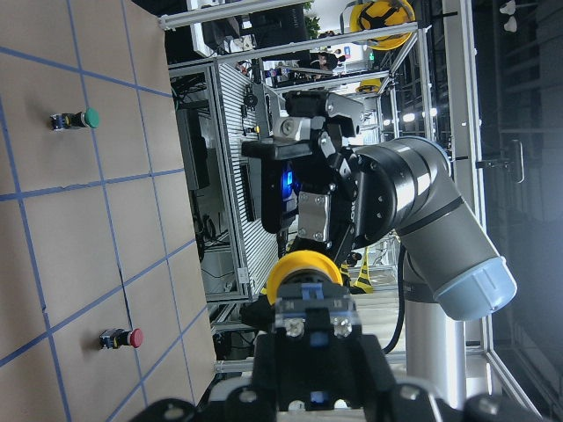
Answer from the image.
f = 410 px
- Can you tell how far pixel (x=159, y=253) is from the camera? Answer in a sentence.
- The camera is 1121 mm from pixel (x=159, y=253).
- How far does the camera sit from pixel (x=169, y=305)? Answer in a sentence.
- I'd say 1149 mm.
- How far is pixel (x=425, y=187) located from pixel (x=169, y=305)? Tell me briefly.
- About 955 mm.
